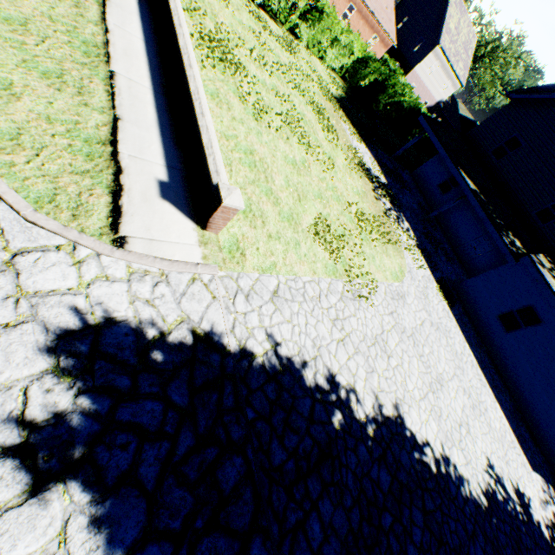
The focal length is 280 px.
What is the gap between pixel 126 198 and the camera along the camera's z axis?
450cm

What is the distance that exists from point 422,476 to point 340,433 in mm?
2801

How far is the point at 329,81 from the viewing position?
58.7 feet

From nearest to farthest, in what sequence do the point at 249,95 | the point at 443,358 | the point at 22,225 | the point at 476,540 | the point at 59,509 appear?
the point at 59,509, the point at 22,225, the point at 476,540, the point at 249,95, the point at 443,358

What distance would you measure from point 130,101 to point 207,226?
3.07m

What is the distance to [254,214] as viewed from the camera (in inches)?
262

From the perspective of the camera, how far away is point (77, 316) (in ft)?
11.2

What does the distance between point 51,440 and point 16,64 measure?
545 cm

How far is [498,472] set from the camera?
8.82 meters

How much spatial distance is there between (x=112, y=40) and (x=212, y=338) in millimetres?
6795

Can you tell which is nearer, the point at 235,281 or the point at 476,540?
the point at 235,281

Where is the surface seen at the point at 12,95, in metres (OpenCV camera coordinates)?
(-3.86, -2.65, 4.04)

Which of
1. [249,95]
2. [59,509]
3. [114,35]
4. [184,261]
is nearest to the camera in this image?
[59,509]

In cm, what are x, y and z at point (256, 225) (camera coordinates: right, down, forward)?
(-50, -123, 652)

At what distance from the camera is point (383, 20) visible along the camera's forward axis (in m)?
31.0

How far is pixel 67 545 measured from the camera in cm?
255

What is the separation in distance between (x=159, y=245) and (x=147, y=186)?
3.93 ft

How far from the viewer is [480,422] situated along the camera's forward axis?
9625 mm

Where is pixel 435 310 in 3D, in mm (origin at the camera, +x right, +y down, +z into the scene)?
(6657, 1404, 11672)

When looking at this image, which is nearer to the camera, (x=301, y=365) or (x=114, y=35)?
(x=301, y=365)

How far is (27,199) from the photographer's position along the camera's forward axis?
357cm

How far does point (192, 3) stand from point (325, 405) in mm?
13379

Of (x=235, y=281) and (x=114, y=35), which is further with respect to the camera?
(x=114, y=35)
